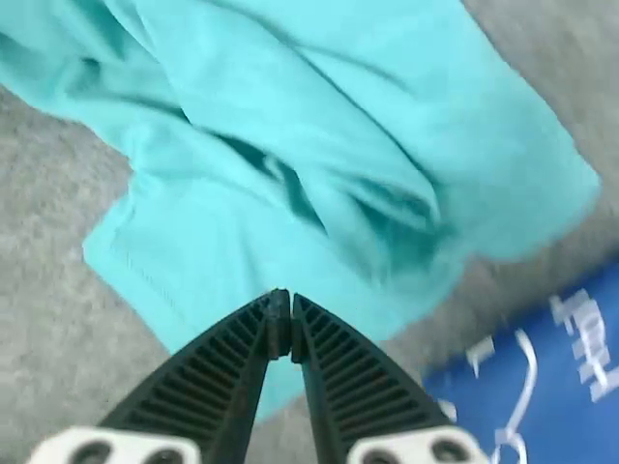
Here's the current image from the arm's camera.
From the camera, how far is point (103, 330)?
Roughly 20.1 centimetres from the viewpoint.
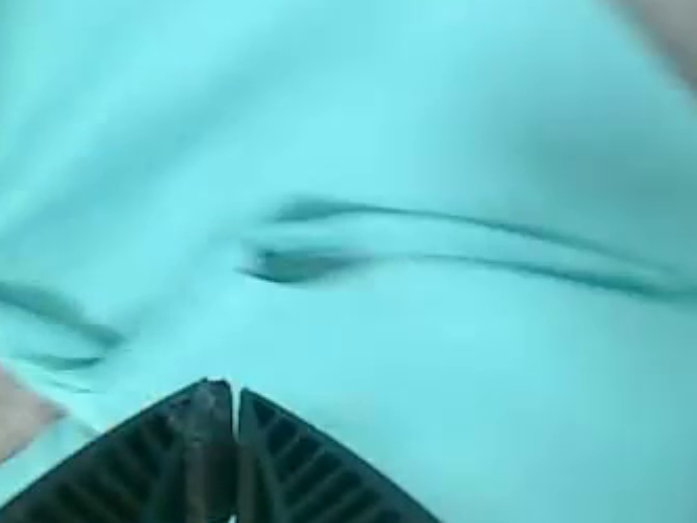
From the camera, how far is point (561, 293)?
Roughly 21.4 centimetres from the viewpoint.
